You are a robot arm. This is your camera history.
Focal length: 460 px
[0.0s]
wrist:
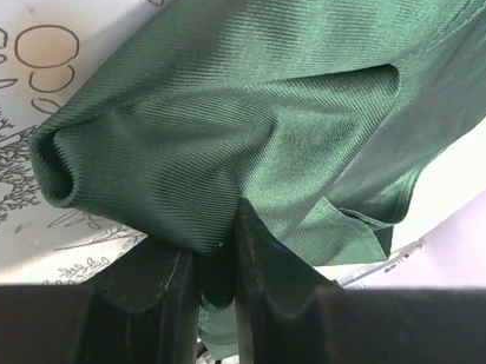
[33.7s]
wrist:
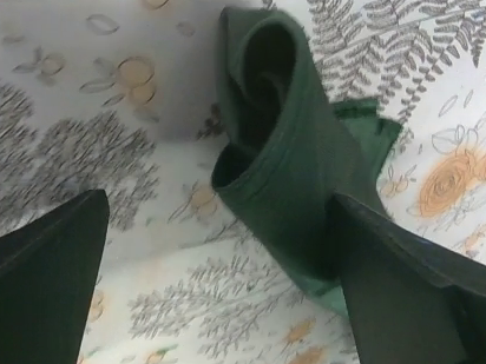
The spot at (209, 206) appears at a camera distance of 19 cm.
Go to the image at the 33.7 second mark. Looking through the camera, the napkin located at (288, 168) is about 13 cm away.
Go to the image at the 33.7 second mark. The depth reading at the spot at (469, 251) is 33 cm.
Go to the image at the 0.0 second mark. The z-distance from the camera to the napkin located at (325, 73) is 12 cm.
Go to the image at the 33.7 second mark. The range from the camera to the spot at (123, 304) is 19 cm.
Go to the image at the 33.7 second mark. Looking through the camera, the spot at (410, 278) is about 9 cm away.
